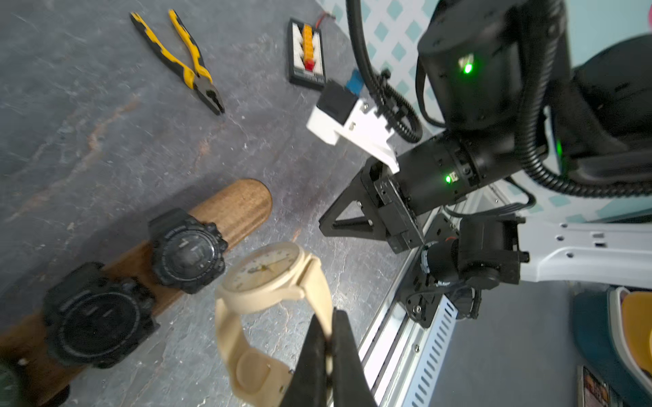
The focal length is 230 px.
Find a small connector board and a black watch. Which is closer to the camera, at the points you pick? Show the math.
Small connector board: pixel (306, 72), depth: about 42.0 cm
Black watch: pixel (188, 243), depth: about 18.6 cm
Compare the depths: 18.6 < 42.0
Closer: black watch
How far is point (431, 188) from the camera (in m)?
0.193
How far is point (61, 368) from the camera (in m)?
0.147
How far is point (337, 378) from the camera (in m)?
0.062
